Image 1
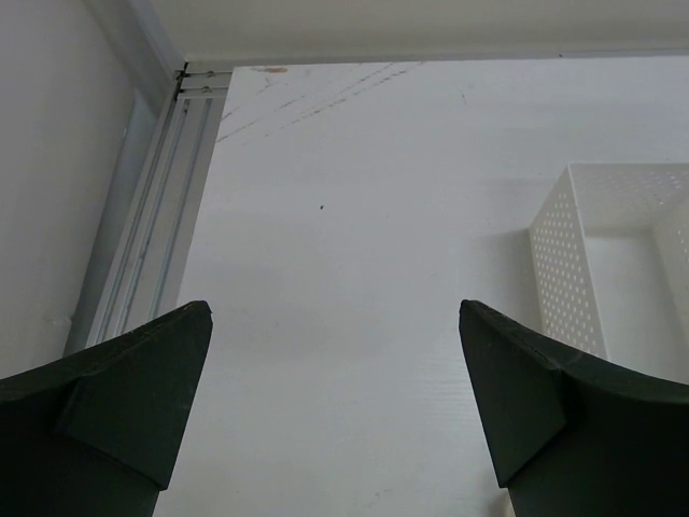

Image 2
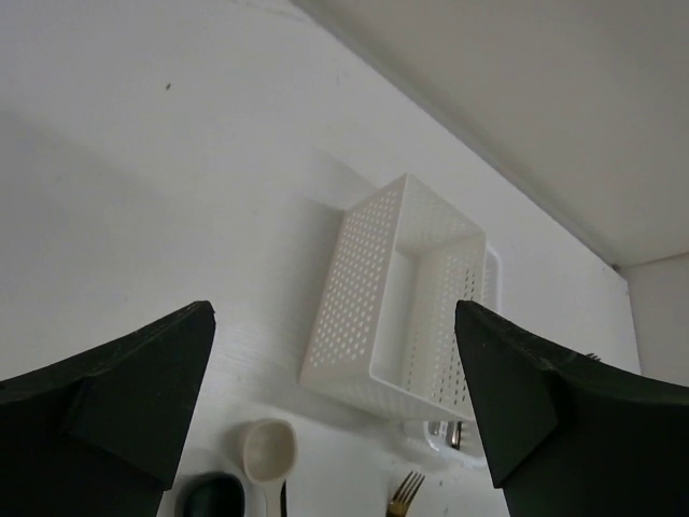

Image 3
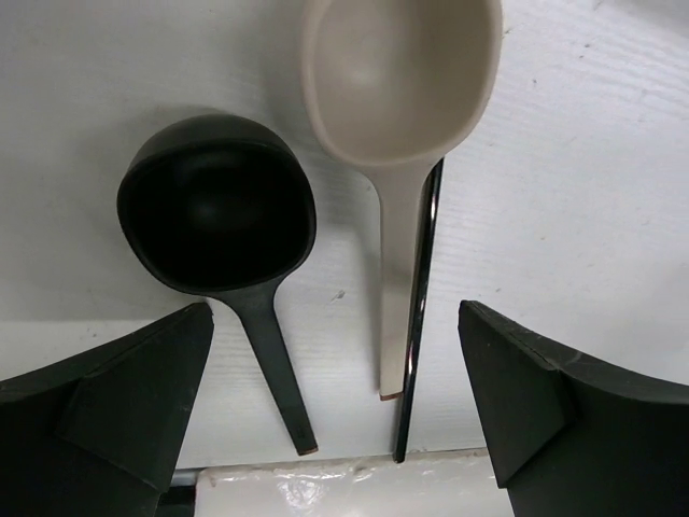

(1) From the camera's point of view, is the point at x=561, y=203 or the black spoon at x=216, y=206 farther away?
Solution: the point at x=561, y=203
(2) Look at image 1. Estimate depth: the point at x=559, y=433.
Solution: around 0.078 meters
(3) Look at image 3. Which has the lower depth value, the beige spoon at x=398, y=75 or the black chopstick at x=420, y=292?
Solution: the beige spoon
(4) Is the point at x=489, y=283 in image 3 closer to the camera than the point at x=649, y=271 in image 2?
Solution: yes
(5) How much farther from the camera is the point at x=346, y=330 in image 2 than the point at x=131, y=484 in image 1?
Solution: 0.259 meters
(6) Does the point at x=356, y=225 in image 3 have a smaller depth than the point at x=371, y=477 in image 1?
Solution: yes
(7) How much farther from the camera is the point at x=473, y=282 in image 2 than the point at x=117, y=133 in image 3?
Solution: 0.319 meters
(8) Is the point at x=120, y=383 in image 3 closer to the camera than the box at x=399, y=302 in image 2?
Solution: yes
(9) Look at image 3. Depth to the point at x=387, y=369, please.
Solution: around 0.189 meters
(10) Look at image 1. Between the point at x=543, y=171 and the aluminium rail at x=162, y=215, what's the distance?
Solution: around 0.416 meters
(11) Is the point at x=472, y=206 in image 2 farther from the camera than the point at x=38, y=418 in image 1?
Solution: yes
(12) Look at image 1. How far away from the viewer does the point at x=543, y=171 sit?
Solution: around 0.441 meters
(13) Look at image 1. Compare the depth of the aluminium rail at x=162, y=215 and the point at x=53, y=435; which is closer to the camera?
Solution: the point at x=53, y=435
